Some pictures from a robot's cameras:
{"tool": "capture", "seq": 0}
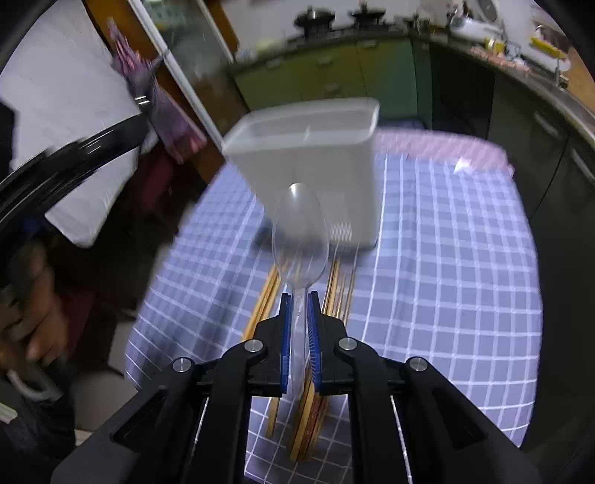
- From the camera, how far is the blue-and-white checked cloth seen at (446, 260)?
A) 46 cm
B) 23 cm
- B
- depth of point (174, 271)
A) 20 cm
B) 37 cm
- B
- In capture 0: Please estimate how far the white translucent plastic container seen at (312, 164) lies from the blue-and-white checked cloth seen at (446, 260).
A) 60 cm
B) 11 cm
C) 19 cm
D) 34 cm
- C
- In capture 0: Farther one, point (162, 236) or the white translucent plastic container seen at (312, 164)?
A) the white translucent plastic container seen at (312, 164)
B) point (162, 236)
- B
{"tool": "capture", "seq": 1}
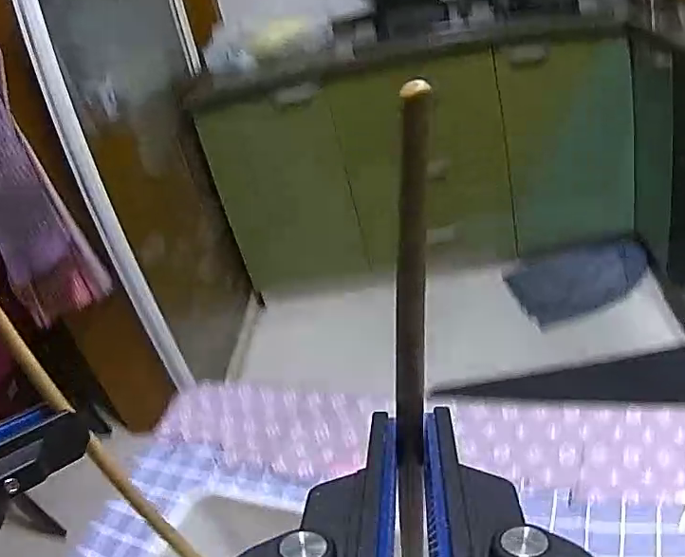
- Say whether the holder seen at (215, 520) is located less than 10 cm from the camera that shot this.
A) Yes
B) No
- B
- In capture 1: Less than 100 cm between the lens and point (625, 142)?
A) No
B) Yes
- A
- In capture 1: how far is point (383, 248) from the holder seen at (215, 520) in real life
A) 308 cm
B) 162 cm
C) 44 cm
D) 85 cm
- B
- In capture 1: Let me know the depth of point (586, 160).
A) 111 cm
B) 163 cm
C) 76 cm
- B
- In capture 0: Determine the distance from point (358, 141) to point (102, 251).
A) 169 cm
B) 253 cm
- A
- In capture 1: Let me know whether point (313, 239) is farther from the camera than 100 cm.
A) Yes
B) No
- A
